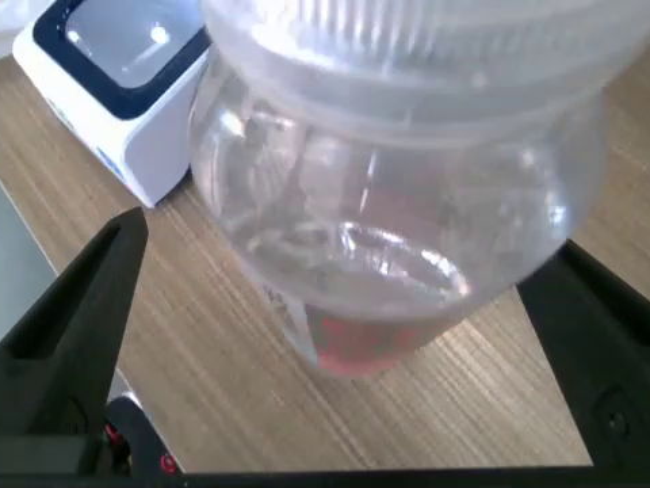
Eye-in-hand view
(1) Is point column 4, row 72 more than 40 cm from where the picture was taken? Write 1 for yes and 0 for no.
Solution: 0
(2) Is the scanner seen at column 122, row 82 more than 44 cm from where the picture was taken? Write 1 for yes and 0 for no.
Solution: 0
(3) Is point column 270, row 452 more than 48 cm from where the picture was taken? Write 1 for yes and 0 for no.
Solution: 0
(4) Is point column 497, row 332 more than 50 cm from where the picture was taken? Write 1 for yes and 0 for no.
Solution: 0
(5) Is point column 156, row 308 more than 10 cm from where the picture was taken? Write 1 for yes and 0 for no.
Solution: 1
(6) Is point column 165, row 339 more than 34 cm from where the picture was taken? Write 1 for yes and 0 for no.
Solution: 0
